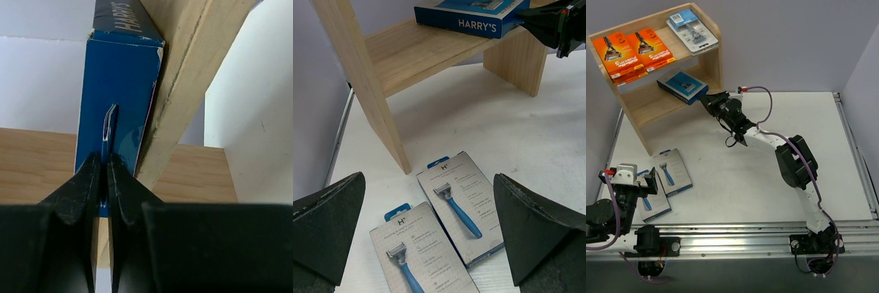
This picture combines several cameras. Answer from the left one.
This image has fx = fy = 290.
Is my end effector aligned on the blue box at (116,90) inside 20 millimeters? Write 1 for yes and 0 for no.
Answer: 0
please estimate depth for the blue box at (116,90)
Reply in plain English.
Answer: It's about 130 millimeters away.
